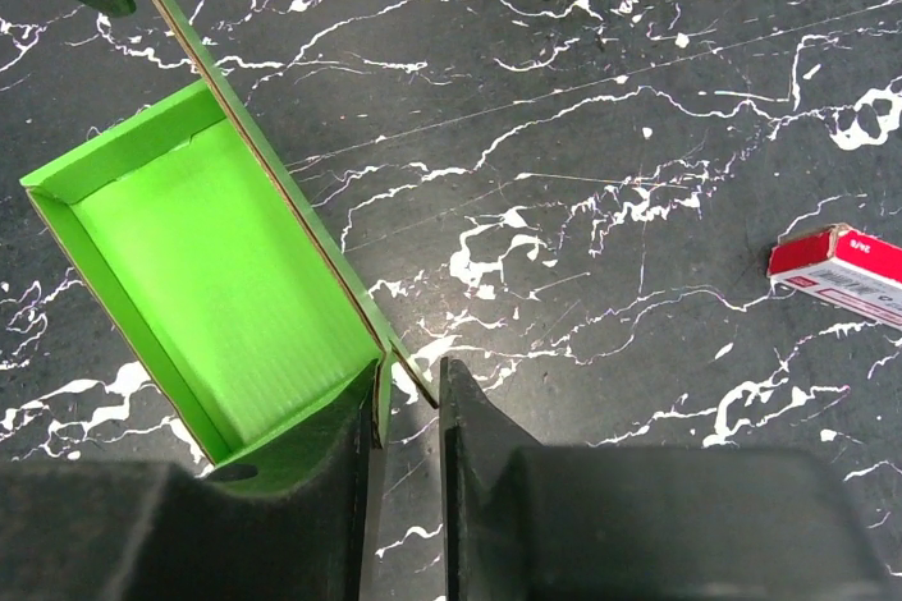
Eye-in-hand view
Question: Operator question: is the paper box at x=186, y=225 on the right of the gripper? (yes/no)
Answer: no

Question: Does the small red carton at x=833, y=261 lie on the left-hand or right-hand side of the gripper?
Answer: right

